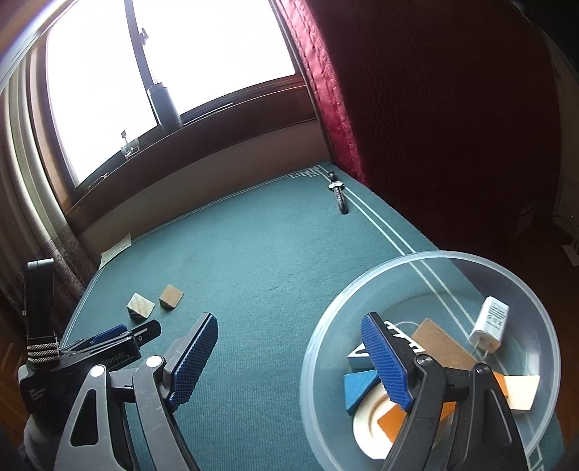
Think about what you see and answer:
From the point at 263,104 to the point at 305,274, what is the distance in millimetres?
508

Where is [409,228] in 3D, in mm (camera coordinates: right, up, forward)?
(162, 37, 274)

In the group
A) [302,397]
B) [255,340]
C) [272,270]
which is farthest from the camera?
[272,270]

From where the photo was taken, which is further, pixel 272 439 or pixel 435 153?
pixel 435 153

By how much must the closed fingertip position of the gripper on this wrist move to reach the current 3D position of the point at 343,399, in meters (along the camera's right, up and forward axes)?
(0.040, -0.076, 0.015)

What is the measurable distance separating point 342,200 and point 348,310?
0.223 meters

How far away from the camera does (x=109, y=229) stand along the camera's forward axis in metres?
0.600

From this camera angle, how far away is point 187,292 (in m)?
0.305

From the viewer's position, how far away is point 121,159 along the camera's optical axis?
552mm

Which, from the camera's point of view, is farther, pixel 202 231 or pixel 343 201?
pixel 202 231

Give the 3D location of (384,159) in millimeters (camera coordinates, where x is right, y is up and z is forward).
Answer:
(182, 187, 381)

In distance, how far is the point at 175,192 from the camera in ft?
1.947

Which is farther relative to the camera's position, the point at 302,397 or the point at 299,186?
the point at 299,186

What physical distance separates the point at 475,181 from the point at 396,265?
51.2cm

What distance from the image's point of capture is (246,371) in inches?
7.37

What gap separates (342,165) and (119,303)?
577 millimetres

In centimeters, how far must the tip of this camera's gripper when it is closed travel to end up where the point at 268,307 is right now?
11.9

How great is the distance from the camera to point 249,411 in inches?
6.10

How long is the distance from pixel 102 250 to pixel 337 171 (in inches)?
34.00

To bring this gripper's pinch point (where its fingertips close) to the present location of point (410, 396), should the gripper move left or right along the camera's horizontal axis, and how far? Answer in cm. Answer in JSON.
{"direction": "right", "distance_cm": 4.0}

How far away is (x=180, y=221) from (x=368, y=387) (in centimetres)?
57.1

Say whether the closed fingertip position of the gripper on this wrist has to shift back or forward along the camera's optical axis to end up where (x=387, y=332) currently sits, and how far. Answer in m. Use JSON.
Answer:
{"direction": "back", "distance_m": 0.039}

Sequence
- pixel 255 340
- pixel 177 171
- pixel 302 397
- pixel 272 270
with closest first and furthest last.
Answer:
pixel 302 397 < pixel 255 340 < pixel 272 270 < pixel 177 171

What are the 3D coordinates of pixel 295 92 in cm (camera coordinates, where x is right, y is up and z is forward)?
(1.2, 45.3, 50.1)

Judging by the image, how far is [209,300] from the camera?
277 mm

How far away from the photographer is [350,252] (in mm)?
273

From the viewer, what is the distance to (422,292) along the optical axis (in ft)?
0.642
